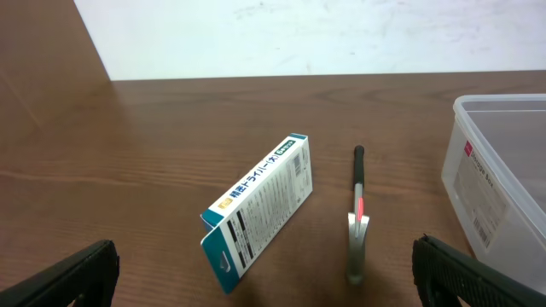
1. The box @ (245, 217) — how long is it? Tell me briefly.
Roughly 145 millimeters.
